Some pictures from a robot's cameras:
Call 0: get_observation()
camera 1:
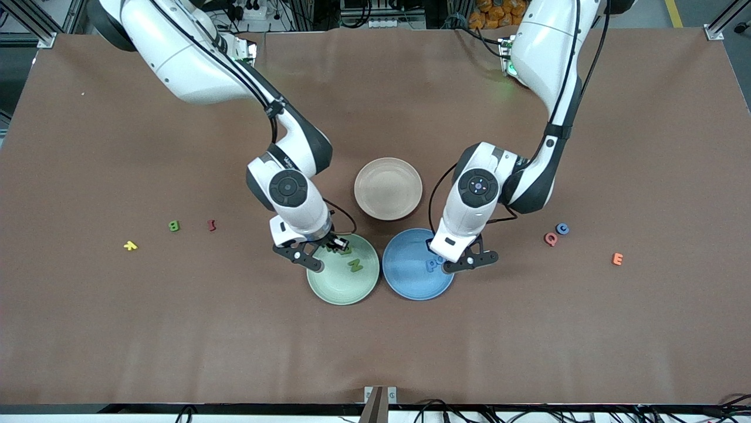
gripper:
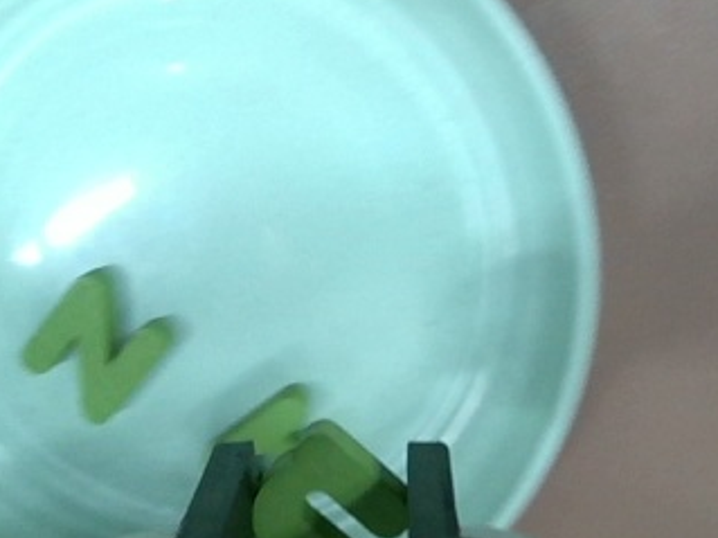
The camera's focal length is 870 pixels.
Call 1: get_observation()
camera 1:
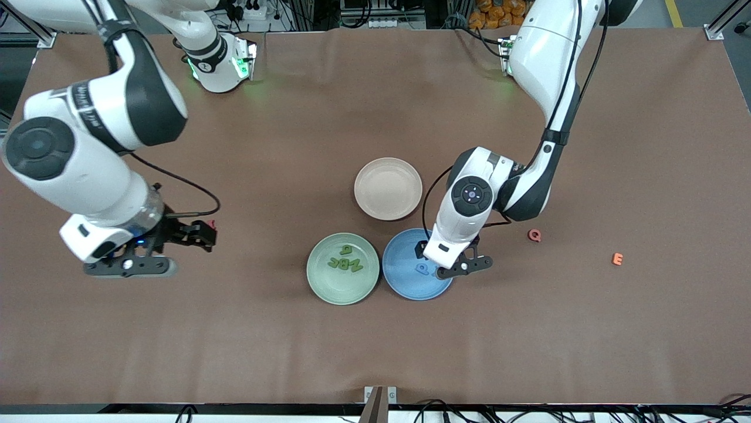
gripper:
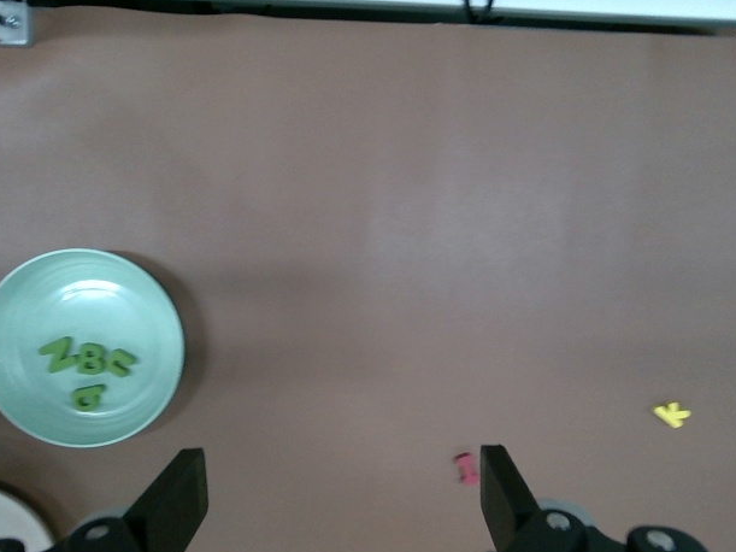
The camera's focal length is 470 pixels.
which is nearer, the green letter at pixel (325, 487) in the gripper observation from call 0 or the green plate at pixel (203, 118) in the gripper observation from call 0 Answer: the green letter
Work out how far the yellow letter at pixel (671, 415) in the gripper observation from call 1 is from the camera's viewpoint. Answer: 49.7 centimetres
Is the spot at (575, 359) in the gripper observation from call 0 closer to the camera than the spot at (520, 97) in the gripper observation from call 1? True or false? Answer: true
